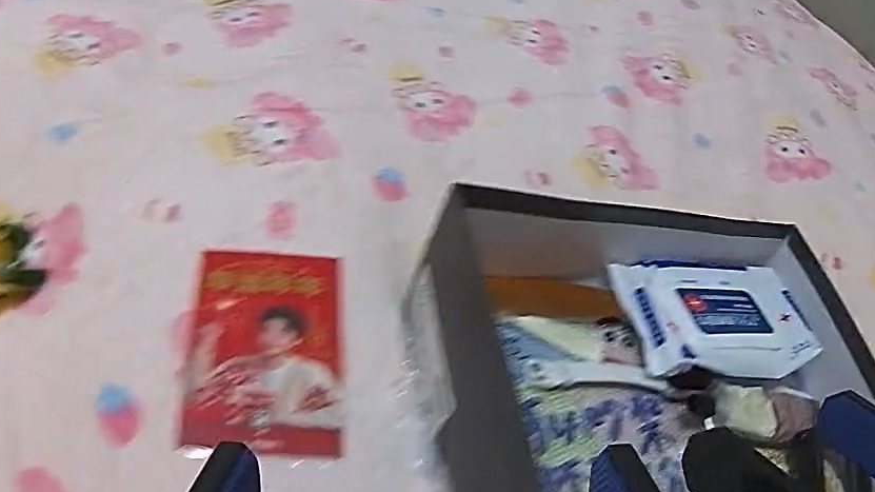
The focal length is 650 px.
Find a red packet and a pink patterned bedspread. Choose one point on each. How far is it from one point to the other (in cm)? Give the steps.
Red packet: at (261, 379), depth ≈ 34.6 cm
Pink patterned bedspread: at (161, 41), depth ≈ 49.5 cm
Offset in the image plane ≈ 29.4 cm
Depth offset = 49.5 − 34.6 = 14.9 cm
Distance = √(offset in the image plane² + depth offset²) = √(29.4² + 14.9²) = 33.0 cm
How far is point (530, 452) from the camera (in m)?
0.255
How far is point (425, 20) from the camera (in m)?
0.631
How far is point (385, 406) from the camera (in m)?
0.360
